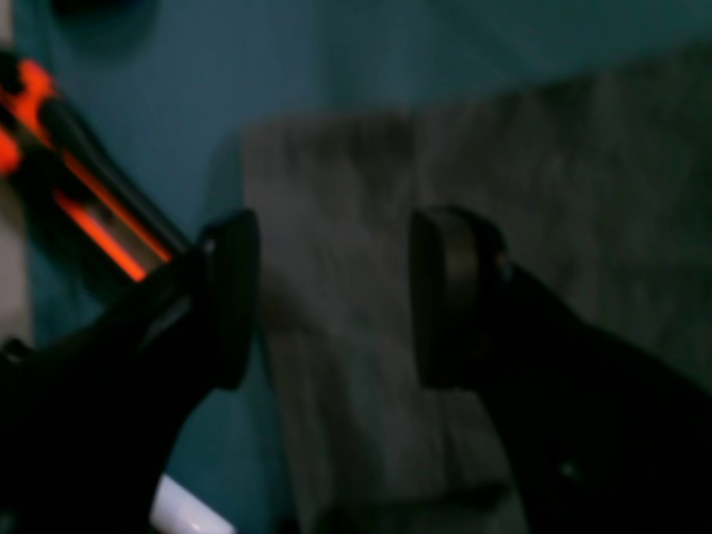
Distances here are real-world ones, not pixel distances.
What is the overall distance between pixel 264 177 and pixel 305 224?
2.6cm

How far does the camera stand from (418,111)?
0.165 meters

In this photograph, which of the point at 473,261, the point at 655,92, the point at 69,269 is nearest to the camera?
the point at 473,261

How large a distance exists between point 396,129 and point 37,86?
0.485 feet

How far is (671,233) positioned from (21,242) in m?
0.276

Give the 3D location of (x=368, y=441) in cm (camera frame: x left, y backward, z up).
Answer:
(-0.5, -16.8, -7.0)

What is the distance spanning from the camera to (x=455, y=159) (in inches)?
6.40

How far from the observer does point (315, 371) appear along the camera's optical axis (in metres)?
0.170

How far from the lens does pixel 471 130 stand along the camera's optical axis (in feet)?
0.531

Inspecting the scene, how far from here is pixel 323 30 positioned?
0.562ft

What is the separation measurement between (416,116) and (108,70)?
0.457ft

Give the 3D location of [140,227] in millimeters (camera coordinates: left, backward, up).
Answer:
(88, -169, 16)

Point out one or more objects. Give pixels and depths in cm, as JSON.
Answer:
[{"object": "T-shirt", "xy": [501, 185], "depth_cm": 16.0}]

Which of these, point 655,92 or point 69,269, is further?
point 69,269

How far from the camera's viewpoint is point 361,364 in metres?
0.169

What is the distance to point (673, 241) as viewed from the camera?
152 mm

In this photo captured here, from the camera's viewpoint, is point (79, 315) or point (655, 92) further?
point (79, 315)

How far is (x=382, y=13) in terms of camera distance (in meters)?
0.168
